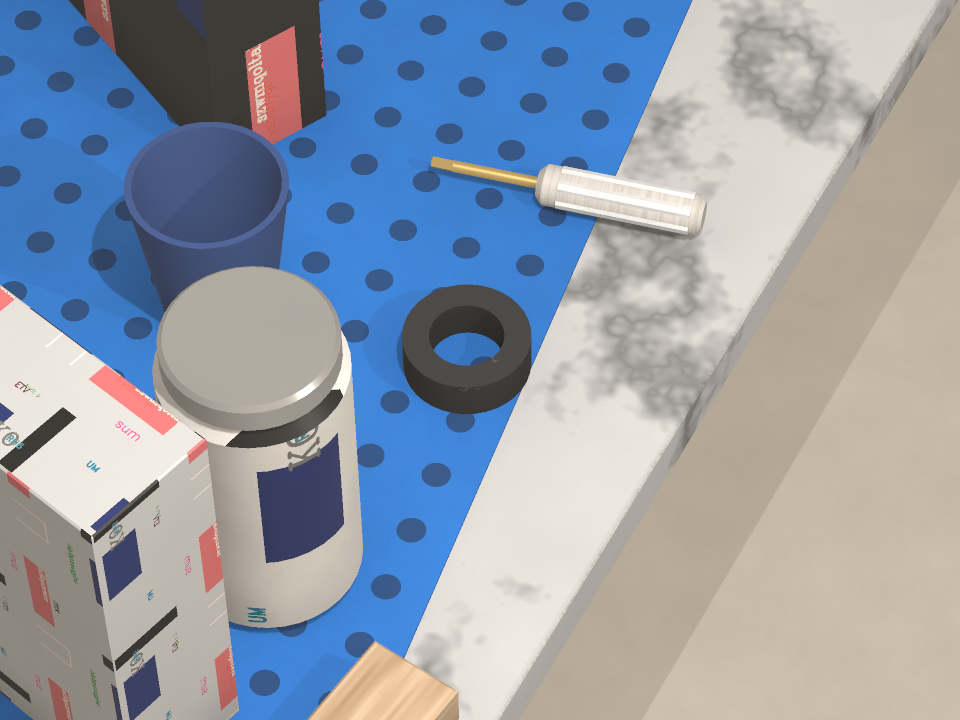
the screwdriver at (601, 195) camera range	1.56 meters
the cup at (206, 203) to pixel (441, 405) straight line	0.14 meters
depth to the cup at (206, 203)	1.53 meters
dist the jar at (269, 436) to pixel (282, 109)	0.28 meters
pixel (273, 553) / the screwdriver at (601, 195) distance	0.26 meters
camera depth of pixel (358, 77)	1.62 meters
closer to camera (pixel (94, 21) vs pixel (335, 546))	pixel (335, 546)
